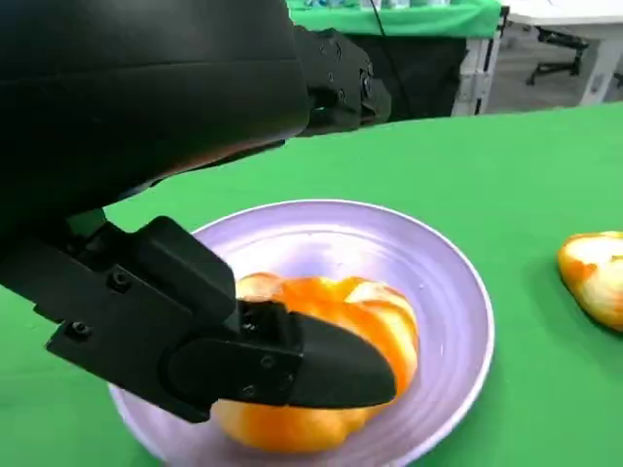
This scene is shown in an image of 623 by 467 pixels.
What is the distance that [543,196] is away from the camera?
318 millimetres

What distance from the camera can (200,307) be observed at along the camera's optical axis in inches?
3.56

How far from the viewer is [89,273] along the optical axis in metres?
0.077

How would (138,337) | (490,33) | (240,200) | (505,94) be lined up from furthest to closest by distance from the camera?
1. (505,94)
2. (490,33)
3. (240,200)
4. (138,337)

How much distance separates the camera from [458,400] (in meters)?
0.155

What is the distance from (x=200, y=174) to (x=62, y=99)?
1.135 ft

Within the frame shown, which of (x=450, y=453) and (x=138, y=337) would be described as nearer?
(x=138, y=337)

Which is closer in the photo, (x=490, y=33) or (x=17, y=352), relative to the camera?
(x=17, y=352)

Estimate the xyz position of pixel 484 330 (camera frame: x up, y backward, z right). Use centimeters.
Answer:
(-4.4, -17.6, 7.7)

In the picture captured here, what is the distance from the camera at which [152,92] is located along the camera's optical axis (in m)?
0.060

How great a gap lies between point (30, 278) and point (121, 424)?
5.37 inches

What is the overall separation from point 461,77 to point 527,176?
0.578 metres

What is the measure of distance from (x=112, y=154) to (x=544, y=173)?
0.380 metres

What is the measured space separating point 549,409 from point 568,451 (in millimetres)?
19

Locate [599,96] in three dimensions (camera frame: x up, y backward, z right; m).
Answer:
(0.326, -0.890, 0.663)

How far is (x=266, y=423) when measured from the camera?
0.468 feet

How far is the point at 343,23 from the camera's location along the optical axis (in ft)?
2.498

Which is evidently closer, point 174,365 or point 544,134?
point 174,365

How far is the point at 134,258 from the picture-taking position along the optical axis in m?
0.085

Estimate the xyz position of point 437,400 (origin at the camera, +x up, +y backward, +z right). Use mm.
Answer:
(-73, -167, 53)

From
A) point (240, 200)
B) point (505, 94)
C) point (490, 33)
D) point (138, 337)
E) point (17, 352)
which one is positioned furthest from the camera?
point (505, 94)

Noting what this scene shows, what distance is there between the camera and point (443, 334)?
0.647 ft

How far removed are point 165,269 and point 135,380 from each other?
0.027m
